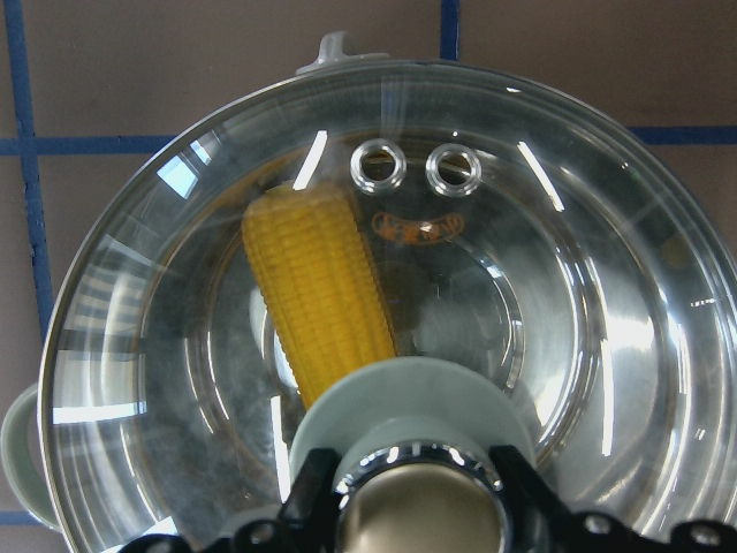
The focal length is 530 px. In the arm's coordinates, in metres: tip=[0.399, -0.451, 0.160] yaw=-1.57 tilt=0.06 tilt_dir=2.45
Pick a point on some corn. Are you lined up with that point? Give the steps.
Corn: at (303, 241)
Spot straight below the gripper: (403, 355)
Error right in the image ≈ -0.041 m
Error up in the image ≈ 0.065 m
Image right, in the arm's axes = (cos(yaw), sin(yaw)) = (cos(-1.57), sin(-1.57)) = (0.001, -1.000)
Image up, in the arm's axes = (-sin(yaw), cos(yaw)) = (1.000, 0.001)
Move = error right × image right + error up × image up = -0.041 × (0.001, -1.000) + 0.065 × (1.000, 0.001) = (0.065, 0.041) m
Target = tip + move = (0.399, -0.451) + (0.065, 0.041) = (0.464, -0.410) m
Distance to move = √(0.065² + 0.041²) = 0.077 m
Lined up (within 0.02 m)? 0.077 ≥ 0.02, so no
